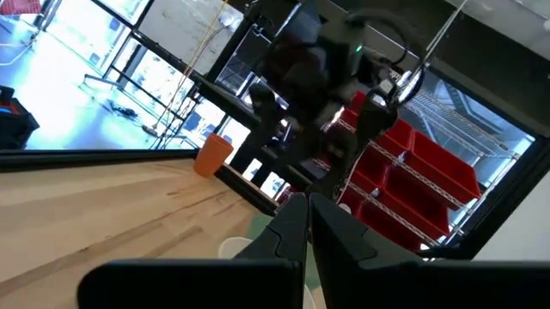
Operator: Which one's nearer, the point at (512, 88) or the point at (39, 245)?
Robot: The point at (39, 245)
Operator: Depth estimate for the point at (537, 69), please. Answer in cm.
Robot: 238.3cm
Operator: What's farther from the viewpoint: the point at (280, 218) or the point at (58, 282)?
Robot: The point at (58, 282)
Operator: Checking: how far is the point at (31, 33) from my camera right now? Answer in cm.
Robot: 346.1cm
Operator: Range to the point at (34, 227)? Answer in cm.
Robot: 29.6cm
